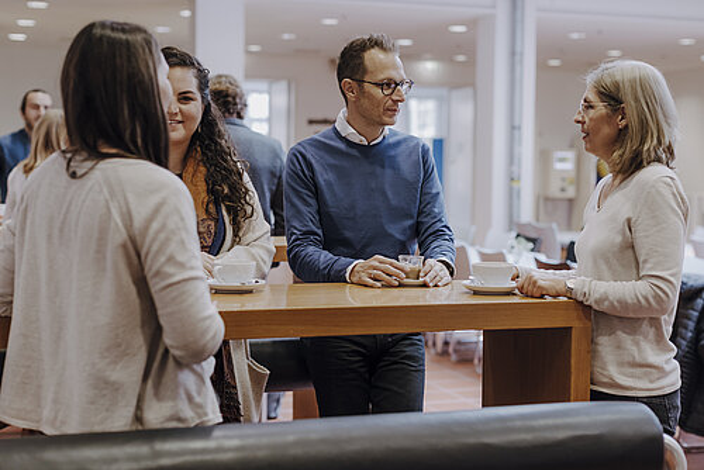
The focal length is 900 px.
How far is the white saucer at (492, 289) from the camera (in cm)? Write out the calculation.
Edges: (463, 286), (516, 288)
True size: about 12.7 cm
Size in pixels = sqrt((516 - 463)^2 + (288 - 286)^2) = 53 px
Depth = focal length * true size / size in pixels = 900 * 12.7 / 53 = 215.7 cm
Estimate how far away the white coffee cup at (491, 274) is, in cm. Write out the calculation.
Edges: (471, 271), (515, 271)
True size: about 10.5 cm
Size in pixels = 515 - 471 = 44 px
Depth = focal length * true size / size in pixels = 900 * 10.5 / 44 = 214.8 cm
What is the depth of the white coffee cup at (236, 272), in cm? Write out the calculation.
Edges: (212, 272), (255, 272)
True size: about 9.9 cm
Size in pixels = 255 - 212 = 43 px
Depth = focal length * true size / size in pixels = 900 * 9.9 / 43 = 207.2 cm
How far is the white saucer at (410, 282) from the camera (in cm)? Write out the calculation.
Edges: (399, 283), (425, 283)
True size: about 6.5 cm
Size in pixels = 425 - 399 = 26 px
Depth = focal length * true size / size in pixels = 900 * 6.5 / 26 = 225.0 cm
